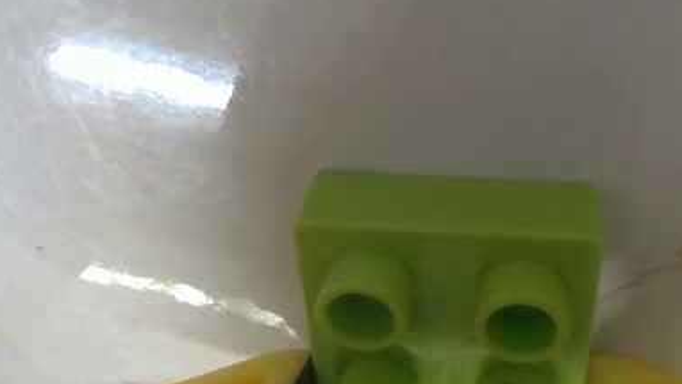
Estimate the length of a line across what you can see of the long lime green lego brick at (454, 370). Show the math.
Real size ~ 3.0 cm
Edges: (317, 364), (585, 376)
Size in pixels = sqrt((585 - 317)**2 + (376 - 364)**2) = 268 px
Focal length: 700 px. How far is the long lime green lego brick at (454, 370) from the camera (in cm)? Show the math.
Depth = focal length * real size / size in pixels = 700 * 3.0 / 268 = 7.8 cm
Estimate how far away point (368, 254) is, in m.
0.072
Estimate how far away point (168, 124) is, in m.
0.079
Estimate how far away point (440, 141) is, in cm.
7.6
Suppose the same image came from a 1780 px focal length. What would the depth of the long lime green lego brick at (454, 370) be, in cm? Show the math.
Depth = focal length * real size / size in pixels = 1780 * 3.0 / 268 = 19.9 cm
